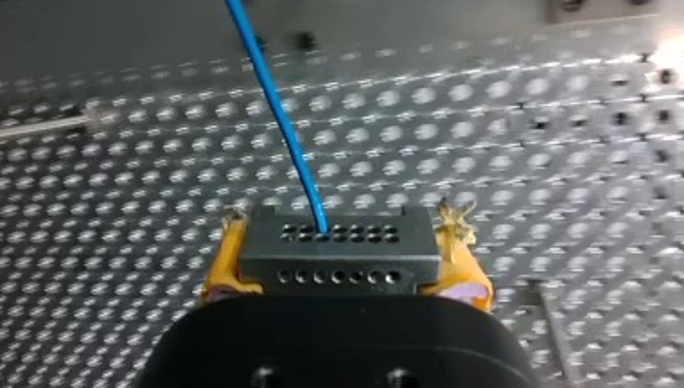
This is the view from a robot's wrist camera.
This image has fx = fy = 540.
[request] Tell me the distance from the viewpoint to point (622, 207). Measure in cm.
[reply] 29.6cm
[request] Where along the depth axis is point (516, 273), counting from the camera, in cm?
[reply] 31.8cm
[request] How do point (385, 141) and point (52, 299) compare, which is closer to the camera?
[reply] Point (385, 141)
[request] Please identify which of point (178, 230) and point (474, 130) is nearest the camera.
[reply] Point (474, 130)
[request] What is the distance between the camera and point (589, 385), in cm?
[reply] 32.5cm
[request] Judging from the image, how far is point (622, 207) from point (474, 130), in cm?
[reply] 9.0cm
